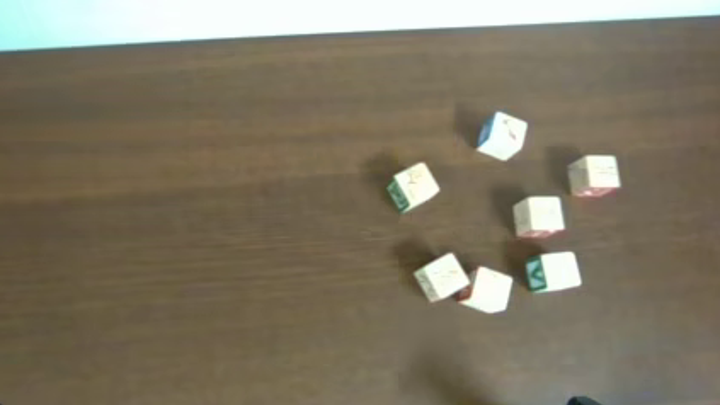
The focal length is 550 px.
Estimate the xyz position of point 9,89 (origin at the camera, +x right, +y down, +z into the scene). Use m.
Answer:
(-0.321, -0.105, 0.476)

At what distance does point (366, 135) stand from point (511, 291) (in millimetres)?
197

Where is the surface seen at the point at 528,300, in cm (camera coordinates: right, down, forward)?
(15.2, 9.0, 52.2)

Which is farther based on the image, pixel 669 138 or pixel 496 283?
pixel 669 138

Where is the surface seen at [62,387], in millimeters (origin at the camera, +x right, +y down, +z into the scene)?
(-240, 149, 412)

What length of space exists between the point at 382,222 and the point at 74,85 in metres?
0.312

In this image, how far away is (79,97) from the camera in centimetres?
48.8

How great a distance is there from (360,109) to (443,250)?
0.514 feet

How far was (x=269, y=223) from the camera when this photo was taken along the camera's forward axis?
1.611 ft

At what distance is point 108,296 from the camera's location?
1.446 ft

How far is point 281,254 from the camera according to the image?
485mm

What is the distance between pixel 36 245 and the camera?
440 mm

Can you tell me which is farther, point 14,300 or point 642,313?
point 642,313

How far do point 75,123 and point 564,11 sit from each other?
1.627 ft

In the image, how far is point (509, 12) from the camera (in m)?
0.588

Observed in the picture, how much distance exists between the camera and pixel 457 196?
21.21 inches

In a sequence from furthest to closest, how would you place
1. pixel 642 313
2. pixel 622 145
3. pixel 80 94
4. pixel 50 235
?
pixel 622 145
pixel 642 313
pixel 80 94
pixel 50 235

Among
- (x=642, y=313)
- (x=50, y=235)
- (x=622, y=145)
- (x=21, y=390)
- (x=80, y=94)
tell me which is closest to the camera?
(x=21, y=390)

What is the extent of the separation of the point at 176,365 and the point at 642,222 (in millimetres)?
461

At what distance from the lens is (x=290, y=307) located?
0.472 meters

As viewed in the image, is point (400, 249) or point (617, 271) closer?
point (400, 249)

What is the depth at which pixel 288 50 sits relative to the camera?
548 mm

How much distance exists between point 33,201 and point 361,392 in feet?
1.079
